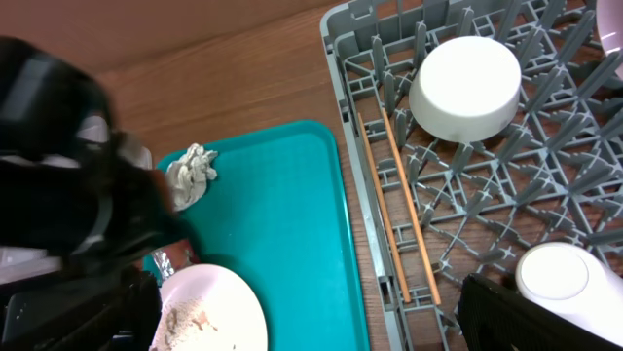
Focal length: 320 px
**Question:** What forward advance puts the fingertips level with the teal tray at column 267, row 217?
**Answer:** About 29.9 cm

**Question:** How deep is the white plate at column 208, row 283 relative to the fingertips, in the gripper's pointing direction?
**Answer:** About 24.7 cm

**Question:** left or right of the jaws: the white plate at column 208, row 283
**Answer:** Left

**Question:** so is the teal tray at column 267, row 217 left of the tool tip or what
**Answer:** Yes

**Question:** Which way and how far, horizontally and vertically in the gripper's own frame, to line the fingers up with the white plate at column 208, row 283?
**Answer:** 13.4 cm to the left / 23.3 cm down

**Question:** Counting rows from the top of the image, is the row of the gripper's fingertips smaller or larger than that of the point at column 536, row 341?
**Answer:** Smaller

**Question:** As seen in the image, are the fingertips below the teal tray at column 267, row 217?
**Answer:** Yes

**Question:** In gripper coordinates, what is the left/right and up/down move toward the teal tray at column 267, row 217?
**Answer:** 5.9 cm to the left / 16.4 cm down

